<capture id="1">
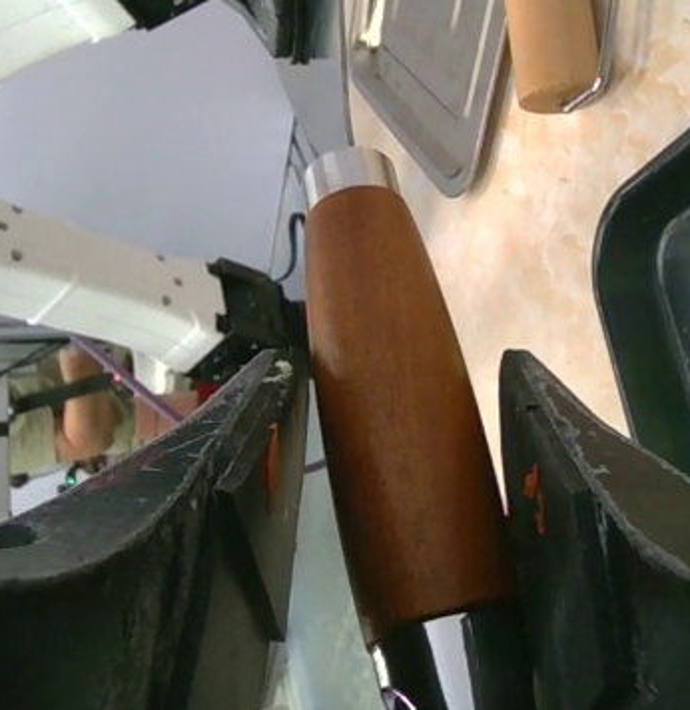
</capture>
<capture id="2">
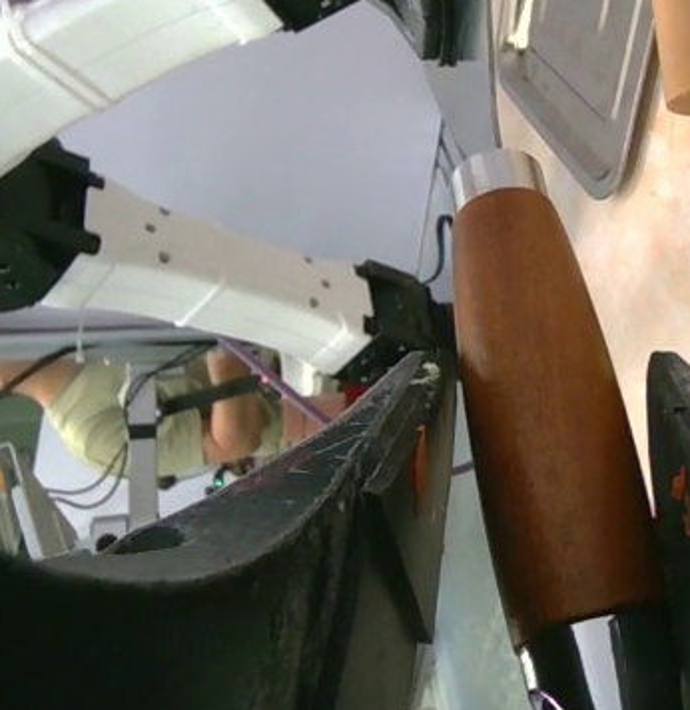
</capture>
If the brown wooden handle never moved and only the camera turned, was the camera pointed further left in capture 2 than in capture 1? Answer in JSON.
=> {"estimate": "yes"}
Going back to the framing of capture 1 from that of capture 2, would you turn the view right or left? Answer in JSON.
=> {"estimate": "right"}
